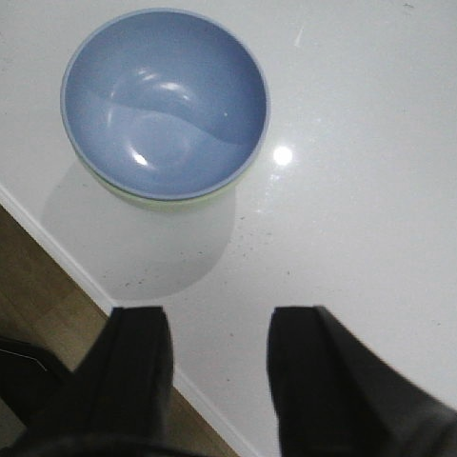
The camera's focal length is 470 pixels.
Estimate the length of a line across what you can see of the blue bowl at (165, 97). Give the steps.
Physical size ≈ 13.2 cm
Edge pixels: (65, 71), (260, 136)
Size in the image = sqrt((260 - 65)^2 + (136 - 71)^2) = 206 px
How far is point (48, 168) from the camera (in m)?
0.362
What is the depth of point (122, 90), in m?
0.345
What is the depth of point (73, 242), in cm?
34.0
